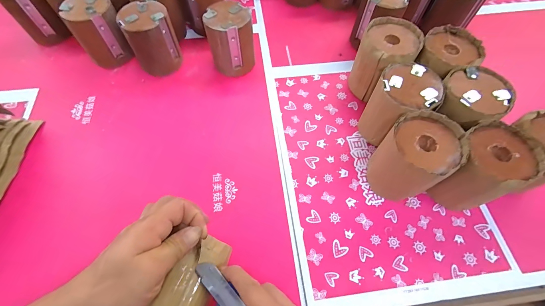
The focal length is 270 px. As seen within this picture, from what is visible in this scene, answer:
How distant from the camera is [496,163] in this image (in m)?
0.312

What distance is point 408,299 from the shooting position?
0.329 metres

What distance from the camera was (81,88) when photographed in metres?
0.481

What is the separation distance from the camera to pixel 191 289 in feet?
0.885

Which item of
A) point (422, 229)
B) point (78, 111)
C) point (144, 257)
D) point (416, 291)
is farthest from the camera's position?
point (78, 111)

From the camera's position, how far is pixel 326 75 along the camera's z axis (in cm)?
50.5

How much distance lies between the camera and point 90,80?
0.492 meters

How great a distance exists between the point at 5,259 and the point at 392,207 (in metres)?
0.536

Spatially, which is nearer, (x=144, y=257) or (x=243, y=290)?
(x=144, y=257)

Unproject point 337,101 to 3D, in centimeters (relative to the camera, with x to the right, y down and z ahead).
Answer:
(11.6, -9.1, 47.7)

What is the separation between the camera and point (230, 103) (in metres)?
0.479

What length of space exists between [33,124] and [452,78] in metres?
0.643

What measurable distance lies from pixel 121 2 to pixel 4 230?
1.280 feet

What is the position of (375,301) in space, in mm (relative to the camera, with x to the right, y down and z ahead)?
(127, 183, 328)

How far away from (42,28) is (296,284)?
25.28 inches

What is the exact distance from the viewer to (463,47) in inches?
15.63

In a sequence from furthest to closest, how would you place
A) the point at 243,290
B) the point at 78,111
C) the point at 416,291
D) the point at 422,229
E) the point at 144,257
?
the point at 78,111
the point at 422,229
the point at 416,291
the point at 243,290
the point at 144,257

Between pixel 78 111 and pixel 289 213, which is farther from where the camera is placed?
pixel 78 111

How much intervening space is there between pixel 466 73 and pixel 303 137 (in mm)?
243

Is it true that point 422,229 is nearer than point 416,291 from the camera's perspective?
No

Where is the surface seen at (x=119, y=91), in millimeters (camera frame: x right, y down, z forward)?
(-276, -111, 482)

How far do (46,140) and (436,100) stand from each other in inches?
23.06

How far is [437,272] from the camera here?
0.346 metres
